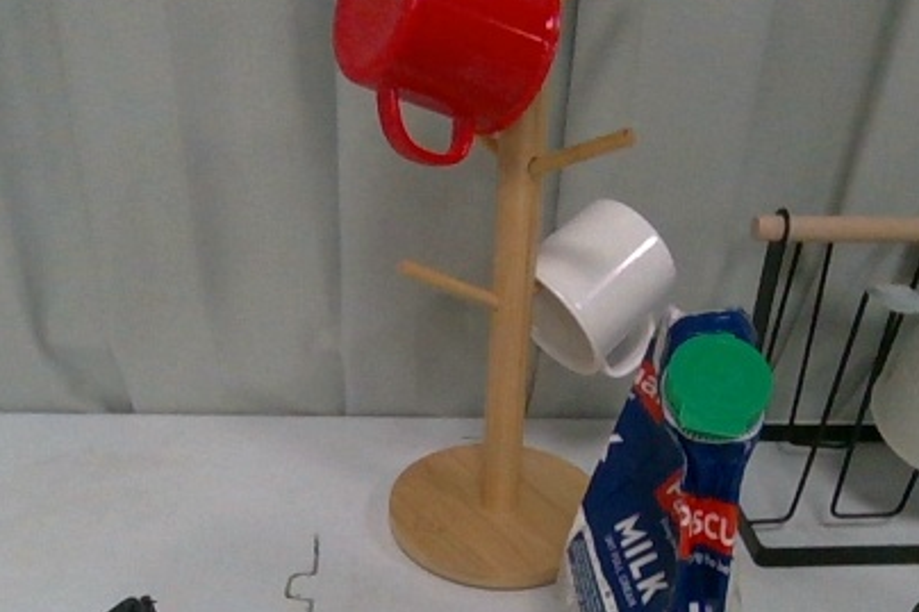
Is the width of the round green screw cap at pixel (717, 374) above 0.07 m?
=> no
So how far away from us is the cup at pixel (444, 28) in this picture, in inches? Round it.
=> It's about 14 in away.
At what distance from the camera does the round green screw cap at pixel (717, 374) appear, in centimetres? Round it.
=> Maybe 27 cm.
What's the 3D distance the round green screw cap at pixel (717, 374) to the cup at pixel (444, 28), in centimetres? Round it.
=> Roughly 18 cm in a straight line.
